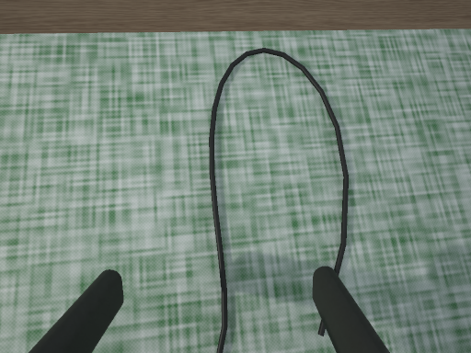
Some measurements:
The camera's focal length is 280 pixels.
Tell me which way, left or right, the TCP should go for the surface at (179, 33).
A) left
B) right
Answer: A) left
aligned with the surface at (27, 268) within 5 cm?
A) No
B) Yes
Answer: A) No
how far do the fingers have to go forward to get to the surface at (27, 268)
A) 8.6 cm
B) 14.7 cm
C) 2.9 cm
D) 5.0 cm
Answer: C) 2.9 cm
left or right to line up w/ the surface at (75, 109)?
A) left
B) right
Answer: A) left
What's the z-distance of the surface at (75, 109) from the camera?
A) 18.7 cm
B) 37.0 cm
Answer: A) 18.7 cm
